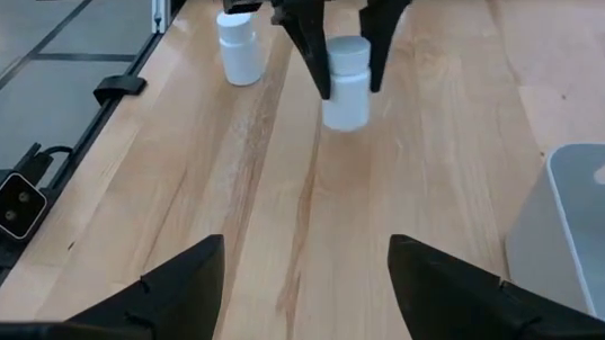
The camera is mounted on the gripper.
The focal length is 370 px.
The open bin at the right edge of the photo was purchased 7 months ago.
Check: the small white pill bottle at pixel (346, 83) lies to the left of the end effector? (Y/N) N
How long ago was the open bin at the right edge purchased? The bin was purchased 7 months ago.
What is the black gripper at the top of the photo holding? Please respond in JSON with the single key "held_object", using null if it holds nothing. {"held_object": "white bottle"}
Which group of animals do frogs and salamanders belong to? Frogs and salamanders are amphibians.
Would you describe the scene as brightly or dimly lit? The scene is brightly lit.
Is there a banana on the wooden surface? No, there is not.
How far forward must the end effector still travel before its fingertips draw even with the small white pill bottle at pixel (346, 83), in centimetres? 19.9 centimetres
